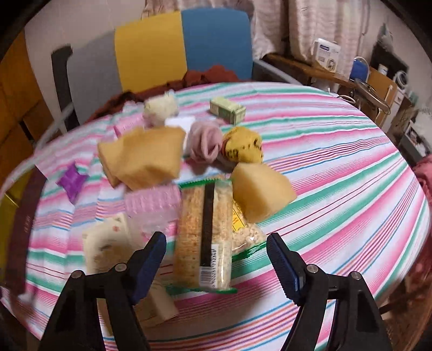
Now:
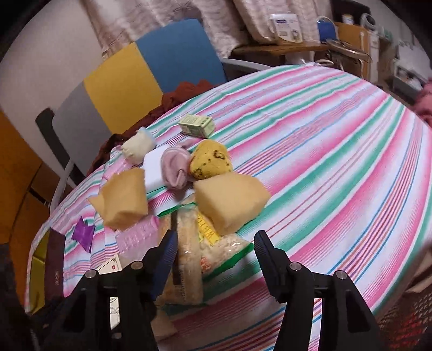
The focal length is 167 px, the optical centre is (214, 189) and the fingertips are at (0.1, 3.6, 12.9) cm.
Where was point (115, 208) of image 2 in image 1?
[142, 160]
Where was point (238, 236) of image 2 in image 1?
[259, 228]
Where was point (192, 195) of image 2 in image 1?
[216, 174]
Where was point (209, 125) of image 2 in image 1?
[241, 114]
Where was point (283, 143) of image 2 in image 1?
[305, 156]
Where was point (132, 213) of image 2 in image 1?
[163, 171]
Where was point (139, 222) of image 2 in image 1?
[159, 186]
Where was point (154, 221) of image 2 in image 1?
[177, 190]
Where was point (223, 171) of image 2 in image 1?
[257, 161]
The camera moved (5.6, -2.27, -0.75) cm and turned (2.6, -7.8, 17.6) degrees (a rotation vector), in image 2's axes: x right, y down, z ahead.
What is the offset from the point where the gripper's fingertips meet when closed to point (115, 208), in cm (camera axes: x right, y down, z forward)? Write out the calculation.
Same point in image 1: (142, 160)
Lens distortion: too large to triangulate
Depth by eye ~ 17.6 cm
Right of the camera ~ -12.2 cm
Down from the camera ~ 2.4 cm
Offset = (right, down, depth) - fingertips = (-12.2, 2.4, 17.6) - (0.1, 3.6, 12.9) = (-12.3, -1.2, 4.7) cm
Would the fingertips close on that exact spot? no
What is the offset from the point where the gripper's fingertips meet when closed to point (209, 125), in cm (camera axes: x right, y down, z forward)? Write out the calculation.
Same point in image 1: (241, 114)
Lens distortion: small
With the camera's turn undone = (241, 114) rotated by (-2.6, 7.8, -17.6) degrees = (241, 113)
Shift in x = 241 - 209 = 32 px
Pixels from centre = 241 - 214 = 27 px
Depth = (focal length * move right - pixels from centre * move ahead) / shift = (167 * 5.6 - 27 * (-0.75)) / 32 = (935.2 - (-20.25)) / 32 = 955.45 / 32 = 29.9 cm
Right of the camera ~ -1.1 cm
Down from the camera ~ -12.0 cm
Offset = (right, down, depth) - fingertips = (-1.1, -12.0, 29.9) - (0.1, 3.6, 12.9) = (-1.2, -15.6, 17.0) cm
Would the fingertips close on that exact spot? no
